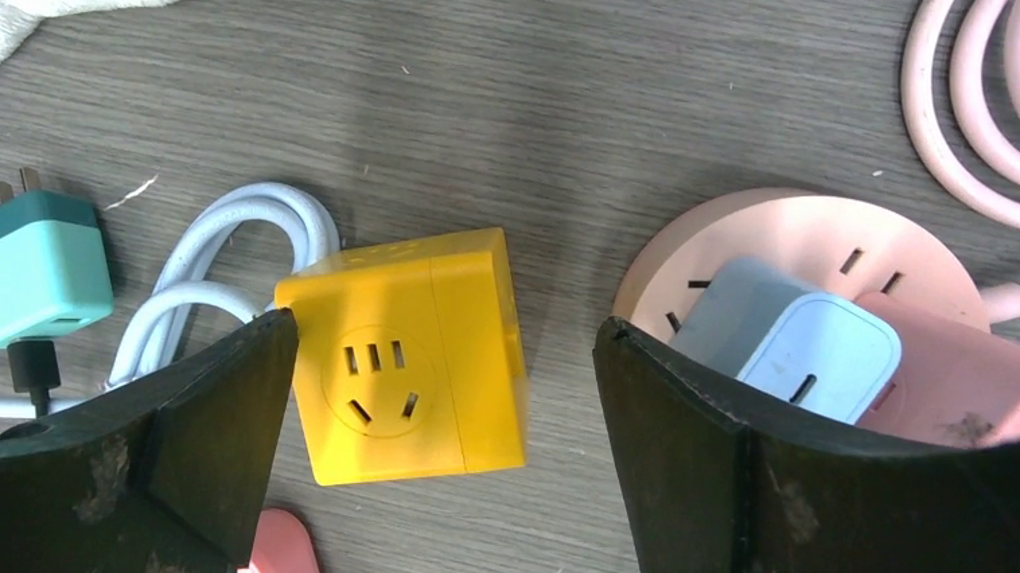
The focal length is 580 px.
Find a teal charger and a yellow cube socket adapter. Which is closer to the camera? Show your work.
Teal charger: pixel (31, 264), depth ~ 18.9 cm
Yellow cube socket adapter: pixel (412, 392), depth ~ 15.0 cm
Comparison: 15.0 < 18.9
Answer: yellow cube socket adapter
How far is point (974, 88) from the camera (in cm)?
16.9
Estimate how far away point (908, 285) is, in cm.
15.8
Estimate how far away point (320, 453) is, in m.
0.156
